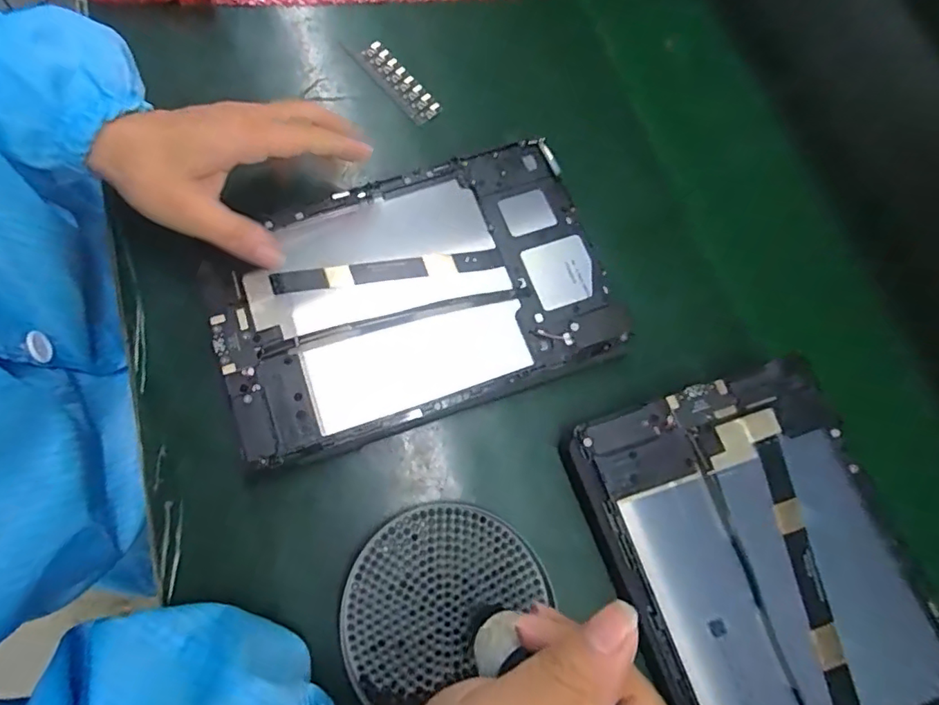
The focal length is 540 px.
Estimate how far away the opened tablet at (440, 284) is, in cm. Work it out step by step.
Edges: (219, 371), (588, 241)
True size ≈ 23.9 cm
Size in pixels = sqrt((588 - 219)^2 + (371 - 241)^2) = 391 px
Depth = focal length * true size / size in pixels = 540 * 23.9 / 391 = 33.0 cm
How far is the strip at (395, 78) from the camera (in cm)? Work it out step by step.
Edges: (367, 47), (432, 119)
True size ≈ 7.4 cm
Size in pixels = sqrt((432 - 367)^2 + (119 - 47)^2) = 97 px
Depth = focal length * true size / size in pixels = 540 * 7.4 / 97 = 41.2 cm
